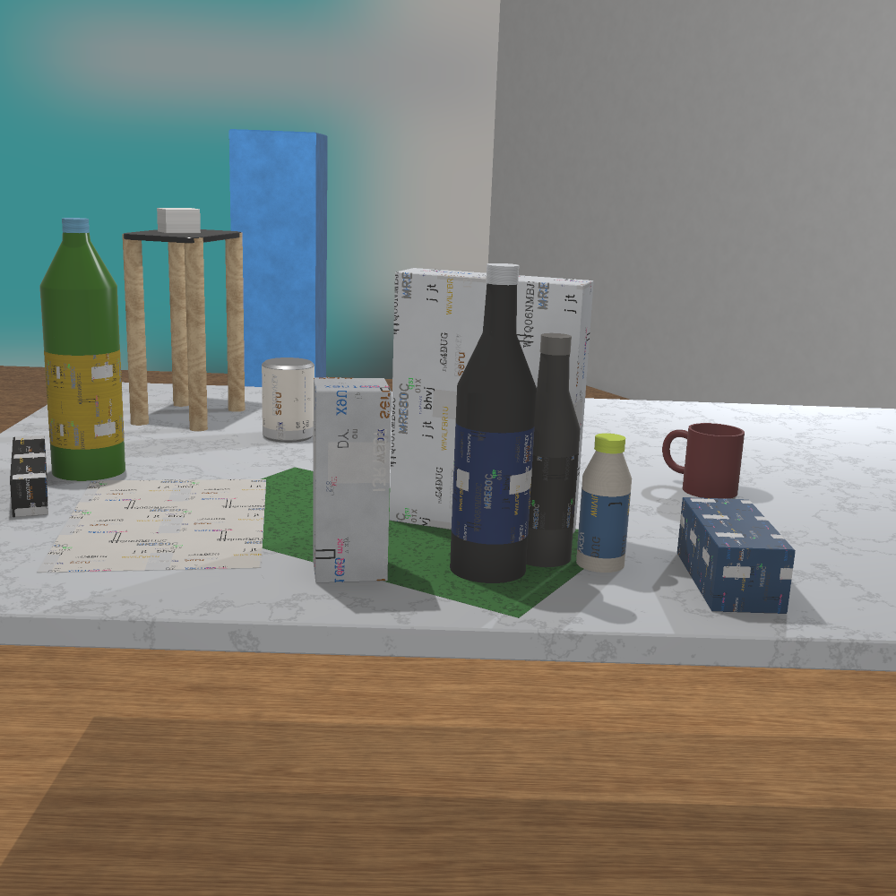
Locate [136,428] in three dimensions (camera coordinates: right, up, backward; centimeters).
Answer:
(-45.5, 2.8, -152.8)

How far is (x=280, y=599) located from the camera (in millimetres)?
955

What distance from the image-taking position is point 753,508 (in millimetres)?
1063

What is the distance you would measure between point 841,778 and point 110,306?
1.651 metres

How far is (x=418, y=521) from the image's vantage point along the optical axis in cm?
116.4

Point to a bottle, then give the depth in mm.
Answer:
(605, 507), 1031 mm

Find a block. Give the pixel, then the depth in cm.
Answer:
[178,220], 150.9 cm

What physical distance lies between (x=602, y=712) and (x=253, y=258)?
1.855m

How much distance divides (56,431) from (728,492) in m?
0.827

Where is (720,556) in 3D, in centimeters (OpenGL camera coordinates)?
(24.8, -9.9, -95.1)

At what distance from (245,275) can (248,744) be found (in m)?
1.714

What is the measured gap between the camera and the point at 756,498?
1.309 meters

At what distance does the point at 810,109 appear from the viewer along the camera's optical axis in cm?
426.4

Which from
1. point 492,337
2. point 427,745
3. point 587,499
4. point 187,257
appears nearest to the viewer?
point 492,337

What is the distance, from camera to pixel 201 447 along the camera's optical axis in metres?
1.442

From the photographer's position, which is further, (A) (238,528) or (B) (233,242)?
(B) (233,242)

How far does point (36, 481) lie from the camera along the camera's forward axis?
3.740ft

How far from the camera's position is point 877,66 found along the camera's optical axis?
13.051 ft
